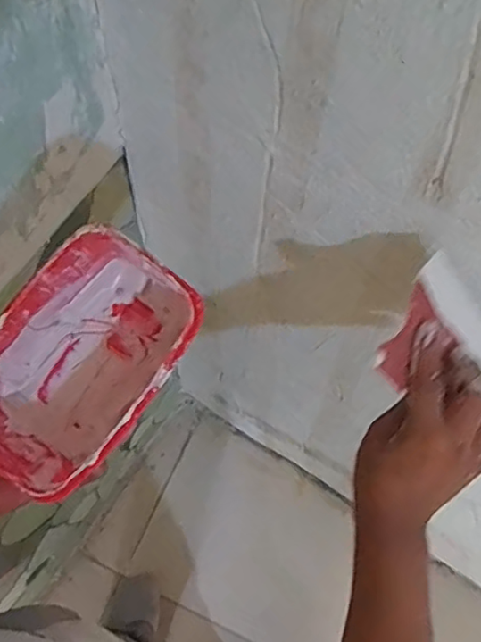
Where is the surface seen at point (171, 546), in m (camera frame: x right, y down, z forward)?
(-0.165, 0.538, 1.420)

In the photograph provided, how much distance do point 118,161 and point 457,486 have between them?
18.91 inches

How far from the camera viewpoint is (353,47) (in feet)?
1.239

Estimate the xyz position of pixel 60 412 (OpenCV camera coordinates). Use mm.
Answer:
(-132, 67, 431)

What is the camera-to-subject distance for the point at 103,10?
0.503 metres

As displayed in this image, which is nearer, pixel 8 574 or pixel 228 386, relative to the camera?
pixel 8 574

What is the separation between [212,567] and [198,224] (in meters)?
0.971

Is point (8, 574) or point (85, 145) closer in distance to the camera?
point (85, 145)

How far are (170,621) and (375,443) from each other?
109.2 cm

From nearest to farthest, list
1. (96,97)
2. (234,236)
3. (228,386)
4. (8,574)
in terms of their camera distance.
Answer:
1. (96,97)
2. (234,236)
3. (8,574)
4. (228,386)

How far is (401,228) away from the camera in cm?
49.3

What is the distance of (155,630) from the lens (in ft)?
4.346

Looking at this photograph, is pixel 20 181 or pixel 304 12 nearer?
pixel 304 12

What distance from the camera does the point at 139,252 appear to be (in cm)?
35.7

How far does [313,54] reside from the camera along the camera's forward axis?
1.318 feet

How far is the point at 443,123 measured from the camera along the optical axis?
0.387m

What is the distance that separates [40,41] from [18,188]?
13.3cm

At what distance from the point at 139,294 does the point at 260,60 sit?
0.195 meters

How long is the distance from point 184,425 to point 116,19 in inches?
45.28

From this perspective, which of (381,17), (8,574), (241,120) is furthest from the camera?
(8,574)

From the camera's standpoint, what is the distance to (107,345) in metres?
0.430

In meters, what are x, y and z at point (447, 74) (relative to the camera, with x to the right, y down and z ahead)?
(0.125, -0.149, 0.356)

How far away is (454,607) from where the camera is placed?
1441mm
